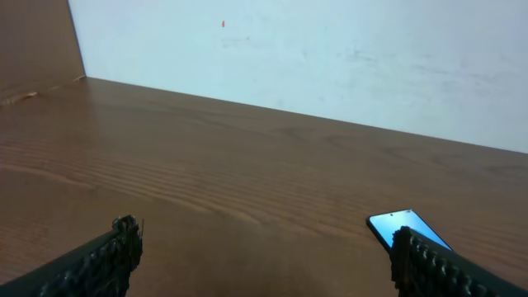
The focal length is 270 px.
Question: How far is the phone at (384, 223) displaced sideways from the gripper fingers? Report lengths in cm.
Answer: right 14.9

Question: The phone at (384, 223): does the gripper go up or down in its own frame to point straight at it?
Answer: down

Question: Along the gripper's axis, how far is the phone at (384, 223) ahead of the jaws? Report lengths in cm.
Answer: 19.0

